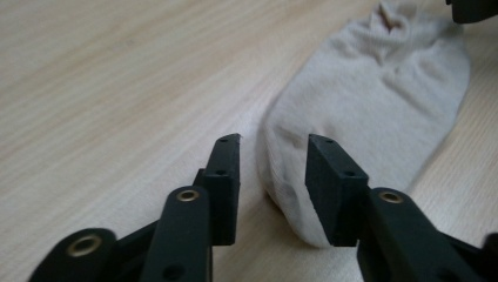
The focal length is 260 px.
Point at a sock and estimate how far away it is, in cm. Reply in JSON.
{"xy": [374, 93], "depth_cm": 15.5}
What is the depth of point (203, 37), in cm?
18.5
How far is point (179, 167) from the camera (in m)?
0.136
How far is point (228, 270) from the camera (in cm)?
11.3
